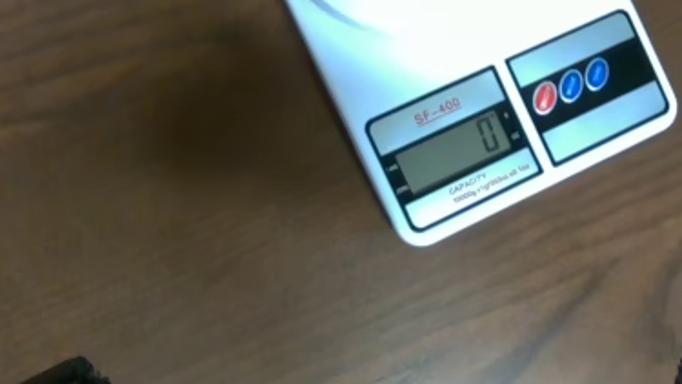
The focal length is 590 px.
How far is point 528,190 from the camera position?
0.879ft

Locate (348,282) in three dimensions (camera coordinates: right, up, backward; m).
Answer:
(0.004, -0.042, -0.276)

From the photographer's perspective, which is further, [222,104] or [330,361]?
[222,104]

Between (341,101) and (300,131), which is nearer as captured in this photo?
(341,101)

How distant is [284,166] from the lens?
0.937 ft

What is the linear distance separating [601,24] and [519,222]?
0.339 ft

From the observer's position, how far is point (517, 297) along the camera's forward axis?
274 millimetres

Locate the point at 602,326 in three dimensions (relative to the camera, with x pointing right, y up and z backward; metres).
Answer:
(0.125, -0.064, -0.271)

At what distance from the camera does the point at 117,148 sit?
11.34 inches

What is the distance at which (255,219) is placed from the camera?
0.923 ft

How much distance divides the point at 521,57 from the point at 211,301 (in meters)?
0.182

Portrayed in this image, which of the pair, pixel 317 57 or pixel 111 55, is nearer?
pixel 317 57

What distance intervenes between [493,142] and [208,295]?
0.148m

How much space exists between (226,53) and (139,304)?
125mm

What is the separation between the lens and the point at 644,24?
0.297m

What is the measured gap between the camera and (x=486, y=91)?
0.269m

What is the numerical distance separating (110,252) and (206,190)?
5.1cm

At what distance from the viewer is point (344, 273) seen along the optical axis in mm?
277

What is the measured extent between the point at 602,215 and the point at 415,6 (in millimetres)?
135

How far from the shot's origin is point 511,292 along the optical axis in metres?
0.274

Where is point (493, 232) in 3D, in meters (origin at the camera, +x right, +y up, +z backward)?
(0.074, -0.019, -0.279)
